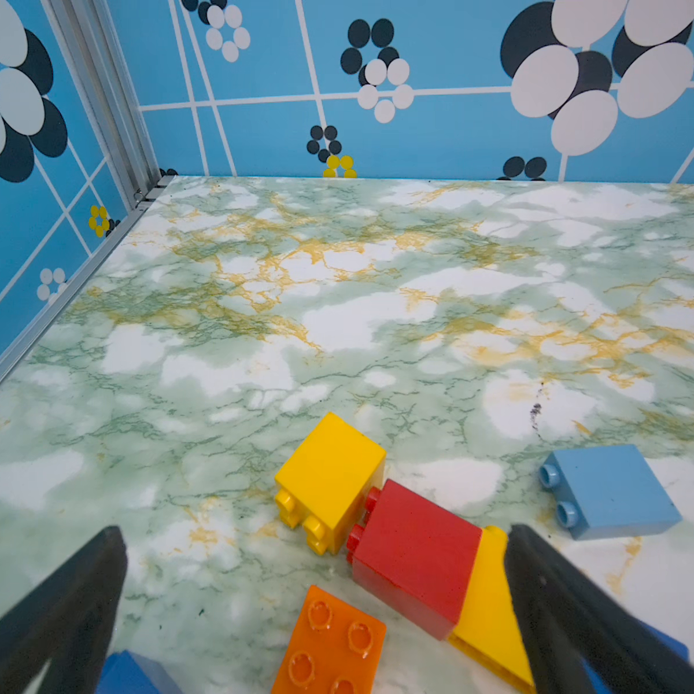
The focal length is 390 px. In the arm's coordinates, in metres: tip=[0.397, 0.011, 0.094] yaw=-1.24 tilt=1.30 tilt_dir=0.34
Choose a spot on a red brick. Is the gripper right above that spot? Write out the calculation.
Red brick: pixel (417, 553)
Going straight down, the gripper lands at: (316, 624)
Error right in the picture ≈ 0.037 m
Error up in the picture ≈ 0.016 m
Picture right, in the arm's axes = (cos(yaw), sin(yaw)) = (cos(-1.24), sin(-1.24)) = (0.325, -0.946)
Picture up, in the arm's axes = (-sin(yaw), cos(yaw)) = (0.946, 0.325)
Move = error right × picture right + error up × picture up = 0.037 × (0.325, -0.946) + 0.016 × (0.946, 0.325) = (0.027, -0.030) m
Goal = tip + move = (0.397, 0.011) + (0.027, -0.030) = (0.424, -0.019) m
Distance to move = √(0.027² + (-0.030)²) = 0.040 m
Lined up (within 0.02 m)? 0.040 ≥ 0.02, so no
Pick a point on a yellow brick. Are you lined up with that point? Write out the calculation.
Yellow brick: pixel (330, 475)
Going straight down, the gripper lands at: (316, 624)
Error right in the picture ≈ 0.008 m
Error up in the picture ≈ 0.044 m
Picture right, in the arm's axes = (cos(yaw), sin(yaw)) = (cos(-1.24), sin(-1.24)) = (0.325, -0.946)
Picture up, in the arm's axes = (-sin(yaw), cos(yaw)) = (0.946, 0.325)
Move = error right × picture right + error up × picture up = 0.008 × (0.325, -0.946) + 0.044 × (0.946, 0.325) = (0.044, 0.007) m
Goal = tip + move = (0.397, 0.011) + (0.044, 0.007) = (0.441, 0.018) m
Distance to move = √(0.044² + 0.007²) = 0.045 m
Lined up (within 0.02 m)? 0.045 ≥ 0.02, so no
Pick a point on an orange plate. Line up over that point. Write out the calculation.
Orange plate: pixel (333, 642)
Going straight down, the gripper lands at: (316, 624)
Error right in the picture ≈ 0.006 m
Error up in the picture ≈ -0.005 m
Picture right, in the arm's axes = (cos(yaw), sin(yaw)) = (cos(-1.24), sin(-1.24)) = (0.325, -0.946)
Picture up, in the arm's axes = (-sin(yaw), cos(yaw)) = (0.946, 0.325)
Move = error right × picture right + error up × picture up = 0.006 × (0.325, -0.946) + (-0.005) × (0.946, 0.325) = (-0.003, -0.007) m
Goal = tip + move = (0.397, 0.011) + (-0.003, -0.007) = (0.394, 0.004) m
Distance to move = √((-0.003)² + (-0.007)²) = 0.008 m
Lined up before the move (within 0.02 m)? 0.008 < 0.02, so yes
